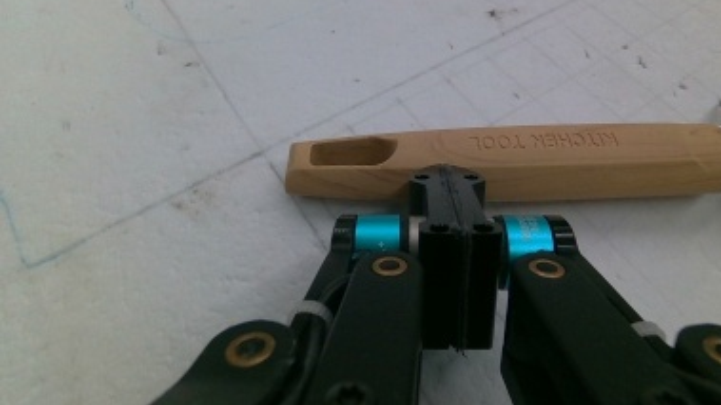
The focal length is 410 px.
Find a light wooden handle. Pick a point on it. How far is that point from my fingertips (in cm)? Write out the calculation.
Where the fingertips would meet: pixel (438, 207), depth ≈ 11.4 cm
Light wooden handle: pixel (623, 160), depth ≈ 11.2 cm
Ahead = object depth − fingertip depth = 11.2 − 11.4 = -0.2 cm
Right of the fingertips ≈ 5.0 cm
Down from the fingertips ≈ -1.3 cm
Total distance = √(ahead² + right² + down²) = √((-0.2)² + 5.0² + (-1.3)²) = 5.2 cm
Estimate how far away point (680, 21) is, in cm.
16.9
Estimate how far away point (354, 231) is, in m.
0.080
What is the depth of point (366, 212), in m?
0.105
